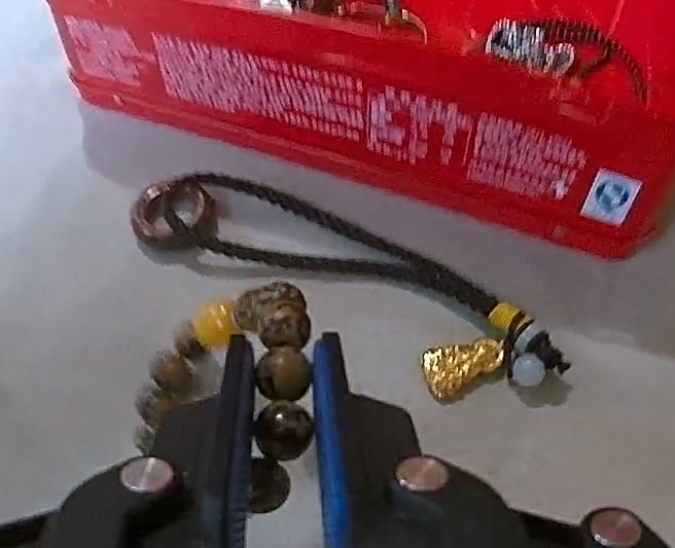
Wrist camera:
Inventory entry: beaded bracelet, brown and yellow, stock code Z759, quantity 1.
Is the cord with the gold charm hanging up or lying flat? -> The cord is lying flat on the pale surface.
What's the depth to the spot at (454, 477)? Measure in cm. -> 8.3
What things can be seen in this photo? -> There is a beaded bracelet, a braided dark cord with a ring and a gold charm, a red container with small items in it, and the gripper's jaws.
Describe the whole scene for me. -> A gripper with black and blue jaws is positioned around part of a beaded bracelet on a pale surface. Behind it lies a dark braided cord with a brown ring at one end and a gold charm and pale beads at the other. A red container with white printing on its side stands at the back.
Compute the norm of the vector from the open red tin near (537, 167) to the gold nugget charm near (460, 372). Measure in cm. -> 6.7
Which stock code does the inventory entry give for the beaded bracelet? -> The stock code given is Z759.
How far is the gold nugget charm near (460, 372) from me, looking through this camera? Measure in cm. -> 18.3
When you look at this picture and think about how far things are from the camera, which would you say is nearer, the spot at (385, 228) or the spot at (478, 399)? -> spot at (478, 399)
